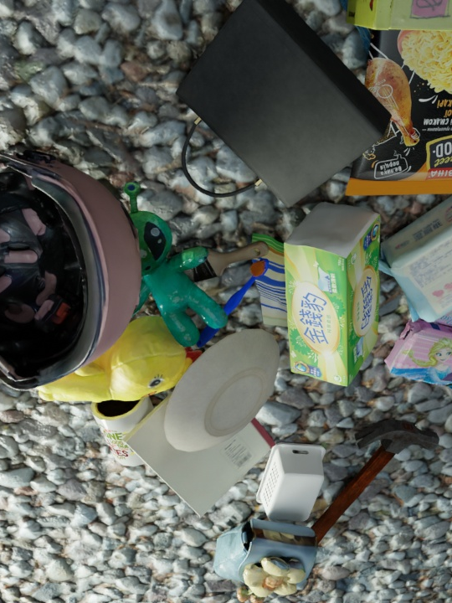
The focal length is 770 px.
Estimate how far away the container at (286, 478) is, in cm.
114.1
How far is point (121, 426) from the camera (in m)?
0.980
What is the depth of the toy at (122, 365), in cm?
93.0
